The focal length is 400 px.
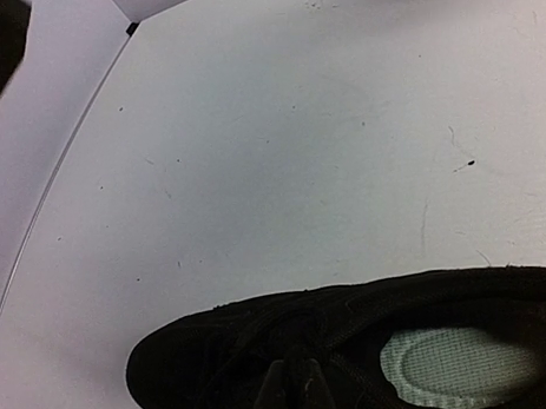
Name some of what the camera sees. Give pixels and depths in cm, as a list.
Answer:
- pale insole (462, 361): 16.0 cm

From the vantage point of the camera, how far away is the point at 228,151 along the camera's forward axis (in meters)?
0.384

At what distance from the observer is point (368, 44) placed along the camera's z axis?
14.31 inches

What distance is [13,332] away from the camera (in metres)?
0.433

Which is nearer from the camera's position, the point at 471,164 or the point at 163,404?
the point at 163,404

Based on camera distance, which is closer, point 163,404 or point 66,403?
point 163,404

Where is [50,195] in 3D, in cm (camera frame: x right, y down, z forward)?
(-33.6, -0.8, 54.4)

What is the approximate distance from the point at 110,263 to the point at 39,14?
49.8 cm

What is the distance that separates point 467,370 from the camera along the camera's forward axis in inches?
6.15

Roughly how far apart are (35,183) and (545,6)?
73.0 centimetres

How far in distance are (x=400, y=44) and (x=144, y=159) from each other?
1.010 feet

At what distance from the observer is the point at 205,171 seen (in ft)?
1.266

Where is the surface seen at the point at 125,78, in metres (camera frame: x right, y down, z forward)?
(-0.243, -0.201, 0.603)

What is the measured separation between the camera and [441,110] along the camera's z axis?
28.7cm

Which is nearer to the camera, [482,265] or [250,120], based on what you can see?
[482,265]

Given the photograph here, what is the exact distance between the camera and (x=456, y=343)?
166mm

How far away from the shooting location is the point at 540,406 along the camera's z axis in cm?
10.0

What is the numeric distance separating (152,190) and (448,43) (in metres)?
0.328
